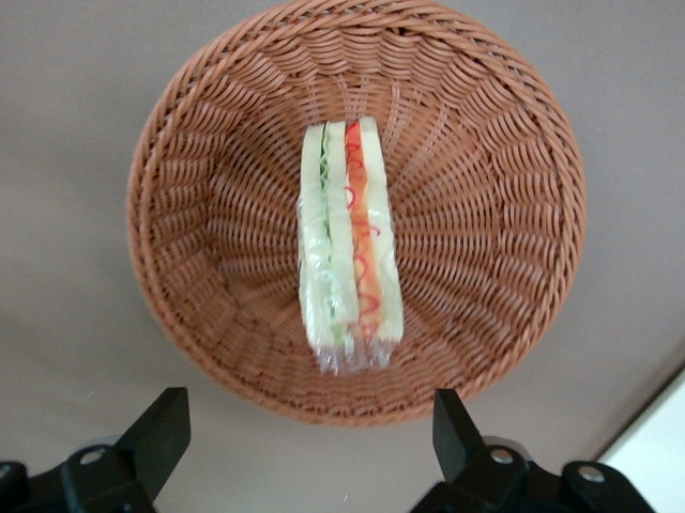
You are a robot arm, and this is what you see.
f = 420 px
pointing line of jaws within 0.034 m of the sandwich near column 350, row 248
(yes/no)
No.
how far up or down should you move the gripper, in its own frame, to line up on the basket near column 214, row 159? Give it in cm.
You'd move 10.2 cm up.
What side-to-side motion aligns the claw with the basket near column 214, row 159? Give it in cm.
Approximately 7.9 cm to the left.
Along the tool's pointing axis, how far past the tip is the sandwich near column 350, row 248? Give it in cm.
6.6 cm forward.
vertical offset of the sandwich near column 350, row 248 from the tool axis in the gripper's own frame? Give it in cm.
Move 4.9 cm up.
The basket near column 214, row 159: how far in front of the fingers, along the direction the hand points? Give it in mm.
The basket near column 214, row 159 is 148 mm ahead.
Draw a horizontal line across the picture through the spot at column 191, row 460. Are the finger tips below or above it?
The finger tips appear above the spot at column 191, row 460 in the picture.
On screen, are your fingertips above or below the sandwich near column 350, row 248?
The fingertips appear below the sandwich near column 350, row 248 in the image.
